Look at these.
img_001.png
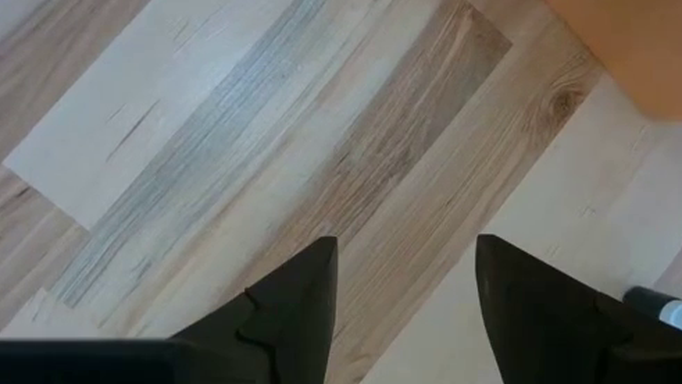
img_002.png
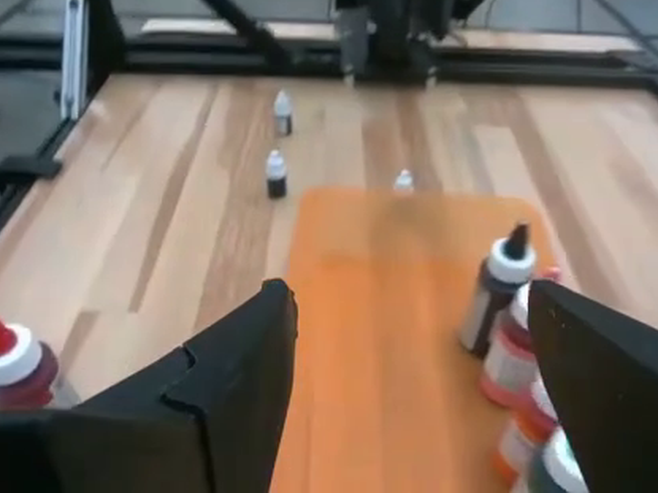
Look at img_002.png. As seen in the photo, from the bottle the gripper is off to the right.
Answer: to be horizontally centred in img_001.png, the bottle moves left.
